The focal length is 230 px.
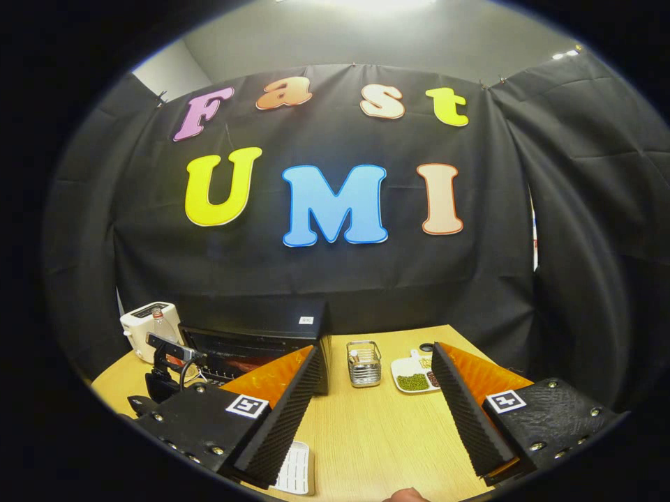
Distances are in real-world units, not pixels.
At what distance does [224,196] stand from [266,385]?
2.533 feet

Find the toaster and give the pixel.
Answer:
(146,322)

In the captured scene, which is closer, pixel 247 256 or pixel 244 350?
pixel 244 350

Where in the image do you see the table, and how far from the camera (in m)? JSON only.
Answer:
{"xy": [376, 424], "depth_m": 0.293}

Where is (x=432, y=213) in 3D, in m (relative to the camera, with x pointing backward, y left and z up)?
(-0.714, -0.335, 0.153)

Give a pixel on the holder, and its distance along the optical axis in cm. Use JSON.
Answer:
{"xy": [364, 362], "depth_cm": 44.8}

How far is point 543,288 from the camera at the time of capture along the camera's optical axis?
0.592 m

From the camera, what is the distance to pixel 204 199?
0.703 meters

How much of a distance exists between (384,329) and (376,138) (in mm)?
781

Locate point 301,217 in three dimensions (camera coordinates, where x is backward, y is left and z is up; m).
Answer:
(-0.713, 0.112, 0.124)

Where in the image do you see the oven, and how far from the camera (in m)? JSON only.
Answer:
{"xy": [257, 341], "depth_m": 0.386}

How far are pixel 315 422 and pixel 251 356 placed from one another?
0.200m

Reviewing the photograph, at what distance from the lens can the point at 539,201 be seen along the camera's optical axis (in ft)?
1.914

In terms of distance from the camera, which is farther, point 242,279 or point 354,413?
point 242,279

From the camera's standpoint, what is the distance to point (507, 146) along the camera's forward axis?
0.656m

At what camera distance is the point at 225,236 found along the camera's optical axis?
71.8 centimetres

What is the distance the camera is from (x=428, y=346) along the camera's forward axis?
1.808ft

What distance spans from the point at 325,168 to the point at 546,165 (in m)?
0.879

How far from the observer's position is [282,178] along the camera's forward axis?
2.325 feet

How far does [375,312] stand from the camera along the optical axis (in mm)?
729

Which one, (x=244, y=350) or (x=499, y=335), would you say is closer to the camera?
(x=244, y=350)
